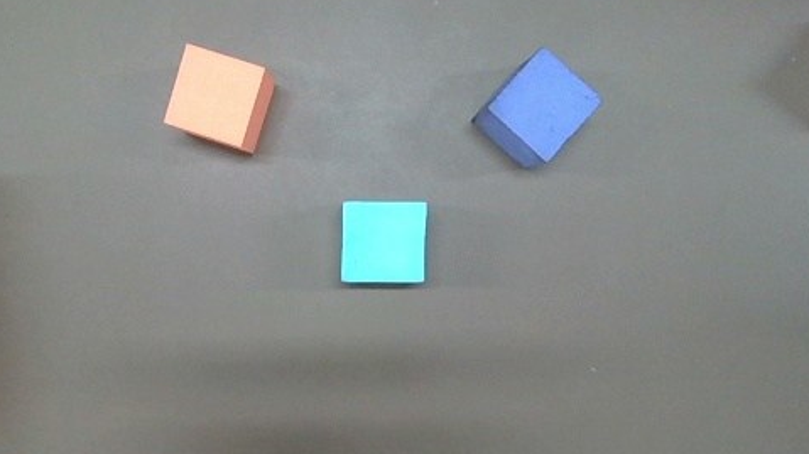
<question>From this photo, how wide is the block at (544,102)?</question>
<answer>Roughly 73mm.</answer>
